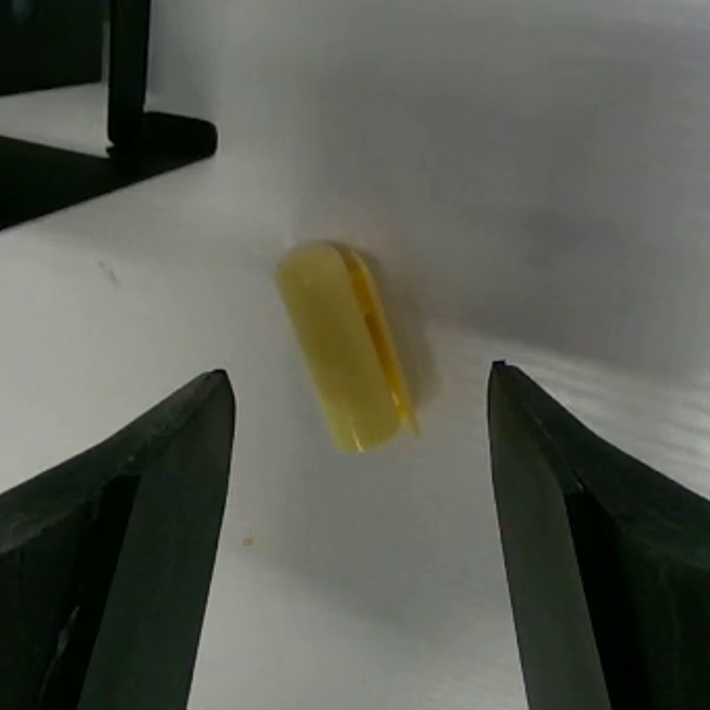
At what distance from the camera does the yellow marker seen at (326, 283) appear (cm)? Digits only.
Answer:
15.8
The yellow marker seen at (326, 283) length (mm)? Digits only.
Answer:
43
